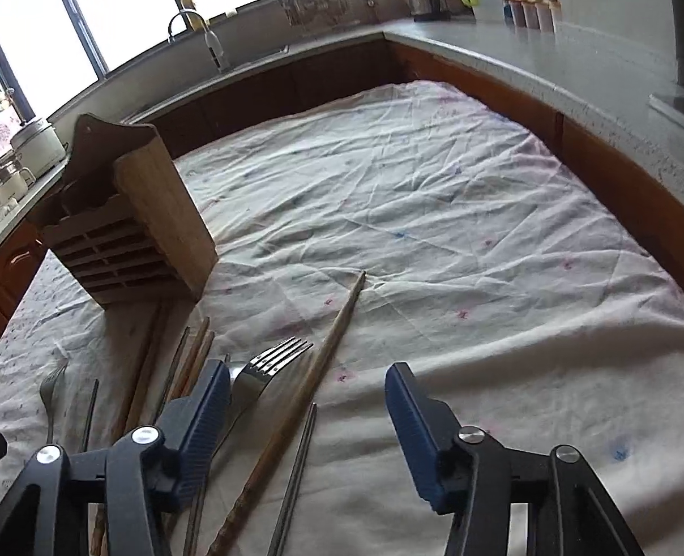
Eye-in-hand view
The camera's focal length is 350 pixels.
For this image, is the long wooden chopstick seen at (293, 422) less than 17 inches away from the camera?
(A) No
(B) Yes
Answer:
B
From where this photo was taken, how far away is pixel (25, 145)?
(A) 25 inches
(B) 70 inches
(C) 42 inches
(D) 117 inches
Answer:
C
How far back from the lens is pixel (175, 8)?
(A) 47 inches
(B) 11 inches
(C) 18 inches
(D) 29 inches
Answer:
A
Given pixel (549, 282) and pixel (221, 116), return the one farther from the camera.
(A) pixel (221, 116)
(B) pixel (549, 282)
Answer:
A
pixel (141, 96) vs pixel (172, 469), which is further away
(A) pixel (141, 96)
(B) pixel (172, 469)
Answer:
A
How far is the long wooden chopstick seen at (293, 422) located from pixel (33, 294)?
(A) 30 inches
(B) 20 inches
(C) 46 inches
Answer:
B
